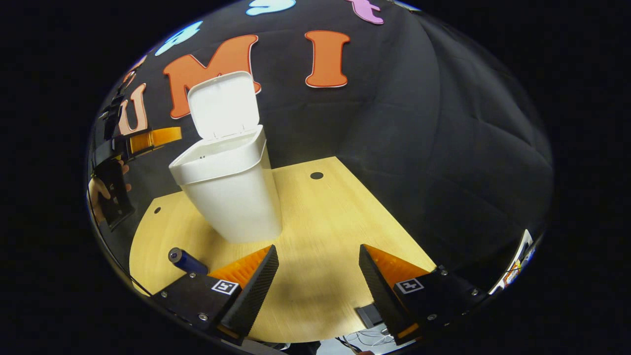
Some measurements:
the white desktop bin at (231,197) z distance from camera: 27.7 centimetres.
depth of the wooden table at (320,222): 43.3 centimetres.
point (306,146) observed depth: 65.1 centimetres.
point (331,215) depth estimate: 45.0 centimetres.
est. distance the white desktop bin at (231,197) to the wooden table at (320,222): 25.3 centimetres.
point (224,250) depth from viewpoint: 34.7 centimetres.
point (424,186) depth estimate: 63.1 centimetres.
